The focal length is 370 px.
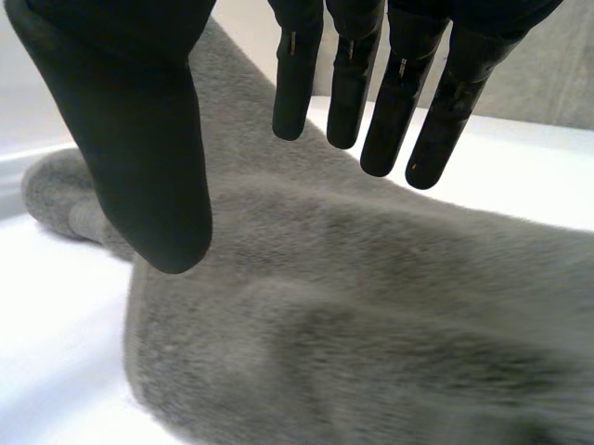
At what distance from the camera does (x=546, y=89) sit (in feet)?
1.998

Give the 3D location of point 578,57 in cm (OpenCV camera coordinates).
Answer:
(44.5, -25.2, 56.6)

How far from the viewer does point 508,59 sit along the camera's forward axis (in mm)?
634

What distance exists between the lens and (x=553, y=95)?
604mm

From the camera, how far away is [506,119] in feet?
2.180

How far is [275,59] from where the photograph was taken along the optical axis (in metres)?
0.872

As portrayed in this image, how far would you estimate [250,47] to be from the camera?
816 mm

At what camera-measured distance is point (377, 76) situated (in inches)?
32.87

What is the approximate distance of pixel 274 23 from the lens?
84.3cm

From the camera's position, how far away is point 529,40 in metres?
0.602
